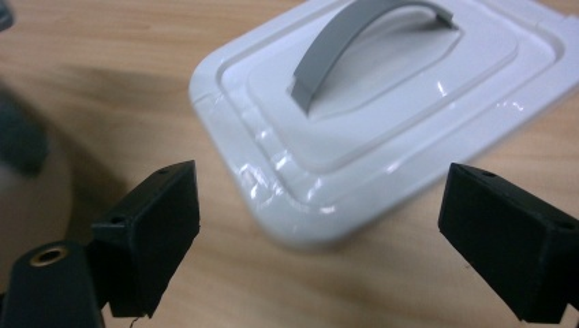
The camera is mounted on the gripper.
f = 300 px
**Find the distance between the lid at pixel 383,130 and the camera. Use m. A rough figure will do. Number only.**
0.18

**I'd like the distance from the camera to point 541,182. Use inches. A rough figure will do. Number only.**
6

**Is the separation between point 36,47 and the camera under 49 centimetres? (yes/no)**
Yes.

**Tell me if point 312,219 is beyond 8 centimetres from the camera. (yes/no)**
Yes.

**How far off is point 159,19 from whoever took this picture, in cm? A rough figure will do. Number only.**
27

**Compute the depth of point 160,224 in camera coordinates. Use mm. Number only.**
74

